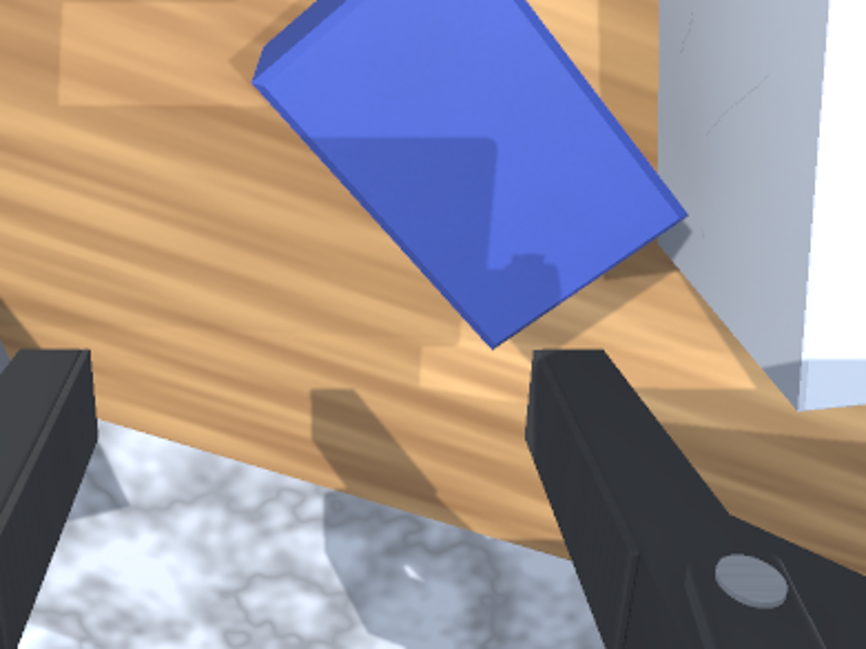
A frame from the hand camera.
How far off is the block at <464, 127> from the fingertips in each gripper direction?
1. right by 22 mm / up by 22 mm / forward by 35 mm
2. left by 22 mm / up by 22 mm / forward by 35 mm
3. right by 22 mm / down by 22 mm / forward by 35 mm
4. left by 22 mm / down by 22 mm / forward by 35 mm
1
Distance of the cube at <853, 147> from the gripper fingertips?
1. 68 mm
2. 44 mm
1
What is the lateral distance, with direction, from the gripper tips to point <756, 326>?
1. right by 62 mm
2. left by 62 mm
1
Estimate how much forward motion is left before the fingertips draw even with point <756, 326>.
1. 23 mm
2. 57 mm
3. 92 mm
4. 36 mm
1
